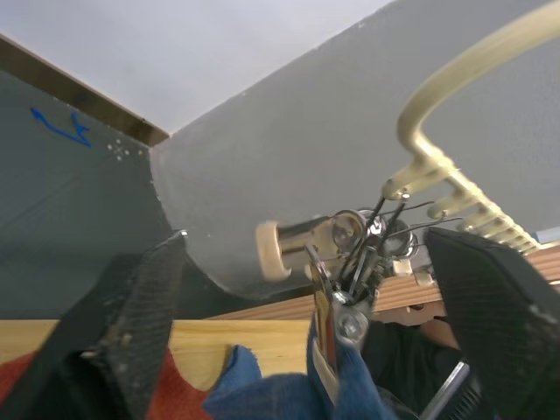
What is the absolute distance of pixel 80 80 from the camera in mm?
913

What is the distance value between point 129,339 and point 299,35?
94.3cm

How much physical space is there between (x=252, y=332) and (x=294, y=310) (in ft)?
0.670

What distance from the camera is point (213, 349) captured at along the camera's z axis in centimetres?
32.3

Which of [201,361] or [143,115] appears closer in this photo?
[201,361]

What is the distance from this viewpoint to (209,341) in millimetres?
323

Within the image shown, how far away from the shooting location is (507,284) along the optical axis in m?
0.068

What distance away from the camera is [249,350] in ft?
1.181

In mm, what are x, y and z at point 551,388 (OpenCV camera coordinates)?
(49, 32, 59)

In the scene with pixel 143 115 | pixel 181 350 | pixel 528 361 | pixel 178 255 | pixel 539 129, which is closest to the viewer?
pixel 528 361

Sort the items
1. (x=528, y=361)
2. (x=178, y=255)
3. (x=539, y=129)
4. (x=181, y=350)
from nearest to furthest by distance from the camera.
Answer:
(x=528, y=361)
(x=178, y=255)
(x=181, y=350)
(x=539, y=129)

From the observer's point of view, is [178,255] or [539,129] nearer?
[178,255]

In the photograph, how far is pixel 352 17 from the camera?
85.3 cm

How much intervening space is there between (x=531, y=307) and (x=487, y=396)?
1.07 inches

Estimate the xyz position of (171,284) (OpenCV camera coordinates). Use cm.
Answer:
(-2.9, 2.1, 9.3)

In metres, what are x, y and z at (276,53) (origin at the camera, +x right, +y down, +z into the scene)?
(-0.004, -0.415, 0.915)

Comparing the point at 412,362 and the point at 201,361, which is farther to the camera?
the point at 412,362

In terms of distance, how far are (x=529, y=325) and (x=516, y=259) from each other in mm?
17

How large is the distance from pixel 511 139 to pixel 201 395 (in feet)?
2.408

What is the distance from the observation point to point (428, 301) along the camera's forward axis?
1.574 ft

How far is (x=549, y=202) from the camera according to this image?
26.14 inches

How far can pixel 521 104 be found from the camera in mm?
674
